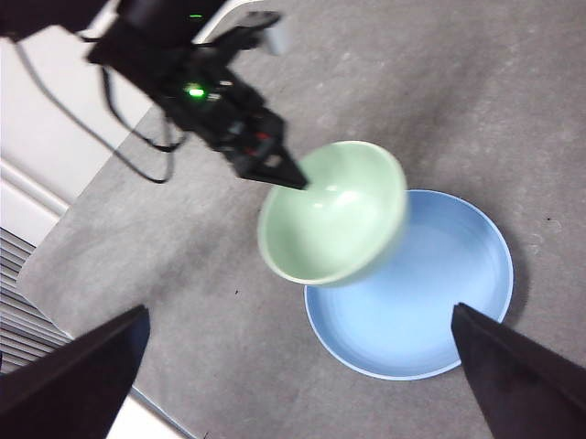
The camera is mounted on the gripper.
- Measure the sideways offset of the blue plate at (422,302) from the jaws. (in cm)
- right by 11.6cm
- distance left right from fingers to the green bowl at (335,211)? (in cm)
- right by 3.5cm
- Along the line the hand is pointing, how far ahead of the fingertips does the blue plate lie? (in cm)
- 23.5cm
- distance camera the green bowl
(in cm)
- 41.6cm
